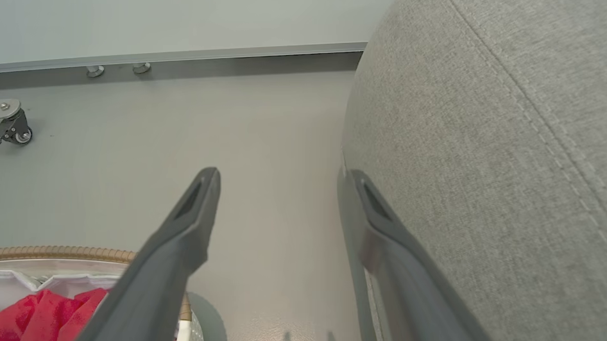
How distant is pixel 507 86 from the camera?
164mm

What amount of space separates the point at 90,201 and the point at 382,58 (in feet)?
1.574

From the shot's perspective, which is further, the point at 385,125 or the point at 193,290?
the point at 193,290

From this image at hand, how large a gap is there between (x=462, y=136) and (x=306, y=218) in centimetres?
31.8

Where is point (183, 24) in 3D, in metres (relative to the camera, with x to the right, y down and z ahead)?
(-0.210, -0.258, 0.520)

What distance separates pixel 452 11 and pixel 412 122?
0.077 meters

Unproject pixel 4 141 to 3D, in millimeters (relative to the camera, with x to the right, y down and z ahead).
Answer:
(-578, -54, 536)

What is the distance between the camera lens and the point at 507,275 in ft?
0.464

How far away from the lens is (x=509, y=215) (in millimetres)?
147

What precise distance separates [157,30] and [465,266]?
579 millimetres

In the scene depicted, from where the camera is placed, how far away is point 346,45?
59.1cm

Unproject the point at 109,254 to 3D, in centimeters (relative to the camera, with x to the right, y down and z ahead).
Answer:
(-18.2, 8.0, 28.2)

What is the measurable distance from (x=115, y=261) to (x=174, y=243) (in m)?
0.263

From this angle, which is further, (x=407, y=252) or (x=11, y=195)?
(x=11, y=195)

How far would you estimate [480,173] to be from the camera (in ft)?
0.531

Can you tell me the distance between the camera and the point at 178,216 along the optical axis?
8.6cm

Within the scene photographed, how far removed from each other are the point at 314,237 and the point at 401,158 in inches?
10.36

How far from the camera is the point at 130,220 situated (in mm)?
457

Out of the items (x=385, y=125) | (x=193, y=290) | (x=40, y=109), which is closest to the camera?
(x=385, y=125)

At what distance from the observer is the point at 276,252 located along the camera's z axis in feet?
1.443

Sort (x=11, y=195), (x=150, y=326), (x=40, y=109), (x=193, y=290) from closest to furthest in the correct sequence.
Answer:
(x=150, y=326)
(x=193, y=290)
(x=11, y=195)
(x=40, y=109)

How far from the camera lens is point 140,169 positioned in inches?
20.04

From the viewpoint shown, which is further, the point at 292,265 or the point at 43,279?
the point at 292,265
